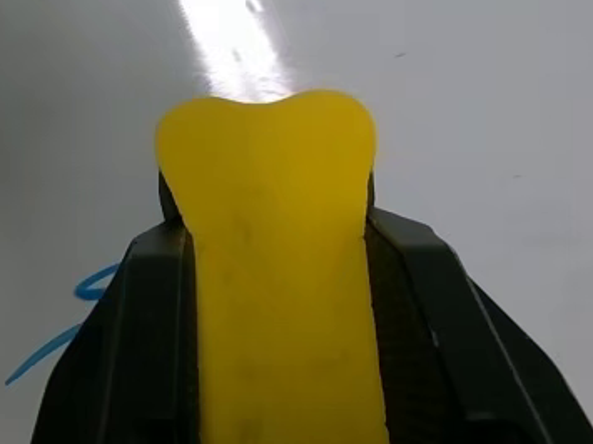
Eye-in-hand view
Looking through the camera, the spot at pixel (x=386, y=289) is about 0.08m away.
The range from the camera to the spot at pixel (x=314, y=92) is 0.10m.
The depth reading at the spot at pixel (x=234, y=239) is 0.09m.
